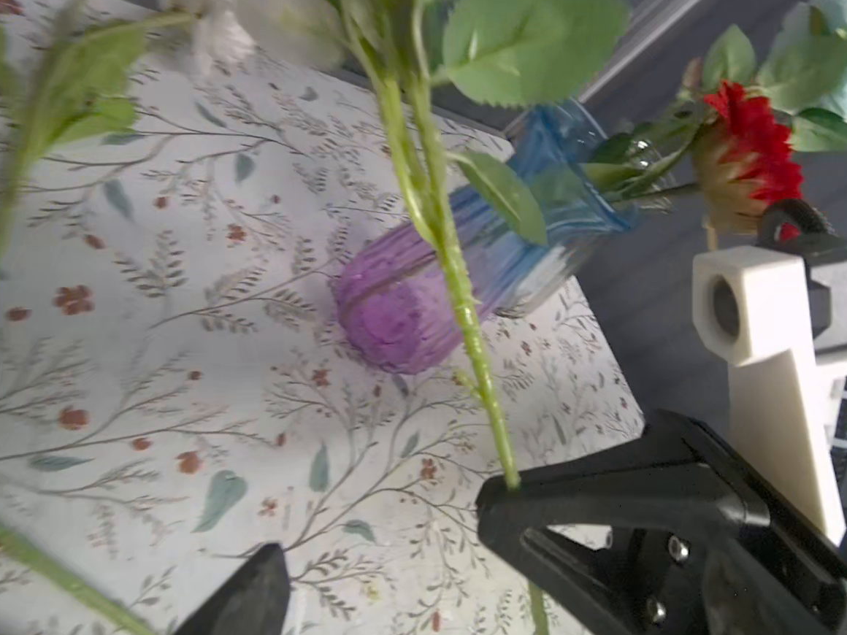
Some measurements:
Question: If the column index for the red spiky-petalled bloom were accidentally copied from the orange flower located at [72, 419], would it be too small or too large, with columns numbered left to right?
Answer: too small

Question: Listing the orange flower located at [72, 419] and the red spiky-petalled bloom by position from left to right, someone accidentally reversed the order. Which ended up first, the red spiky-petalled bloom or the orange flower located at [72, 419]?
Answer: the red spiky-petalled bloom

